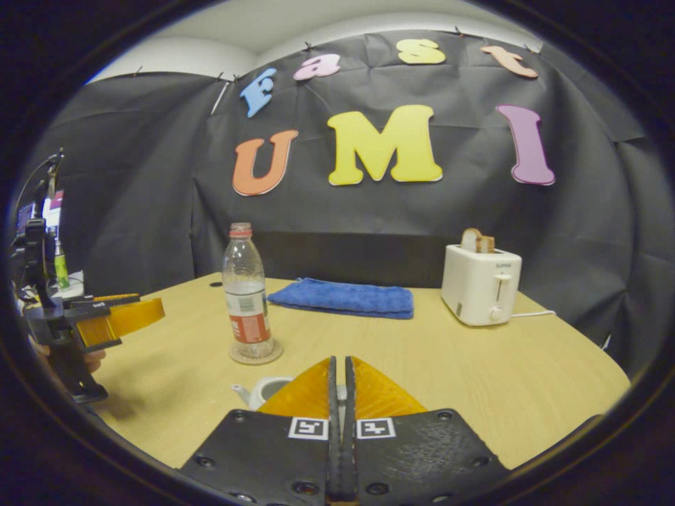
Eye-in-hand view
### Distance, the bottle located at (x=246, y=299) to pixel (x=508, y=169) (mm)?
I get 763 mm.

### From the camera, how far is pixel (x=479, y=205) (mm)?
Roughly 580 mm.

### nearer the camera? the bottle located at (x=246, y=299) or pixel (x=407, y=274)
Closer: the bottle located at (x=246, y=299)

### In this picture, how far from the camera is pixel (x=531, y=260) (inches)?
It's 20.9 in away.

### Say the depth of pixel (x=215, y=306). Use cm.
52.4 cm, roughly.

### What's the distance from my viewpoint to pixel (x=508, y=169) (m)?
It's 0.516 m away.

